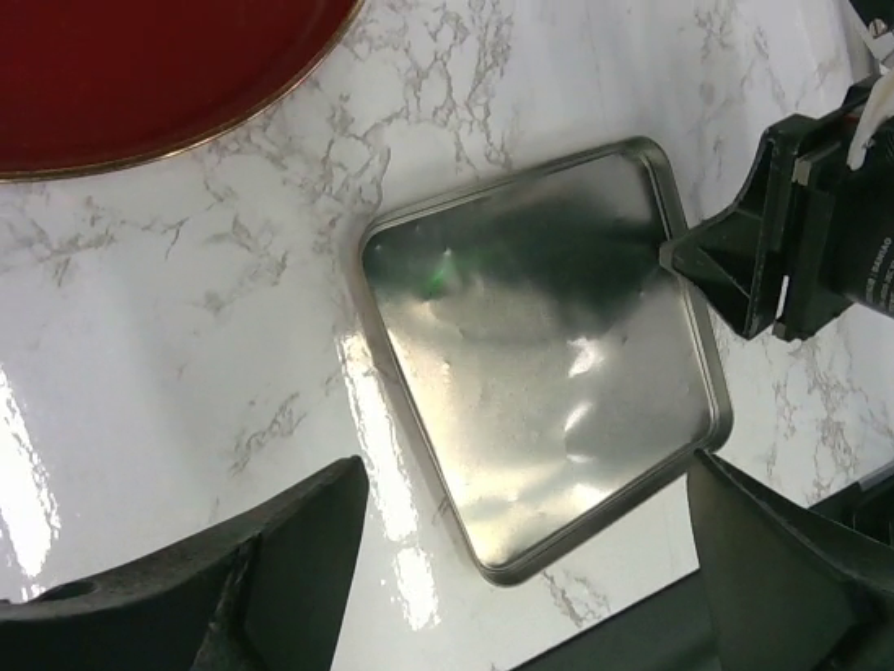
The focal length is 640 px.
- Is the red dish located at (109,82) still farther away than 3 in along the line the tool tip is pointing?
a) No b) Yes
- b
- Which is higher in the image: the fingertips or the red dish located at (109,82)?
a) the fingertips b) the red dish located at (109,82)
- b
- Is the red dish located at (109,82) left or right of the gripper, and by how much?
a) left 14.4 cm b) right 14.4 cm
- a
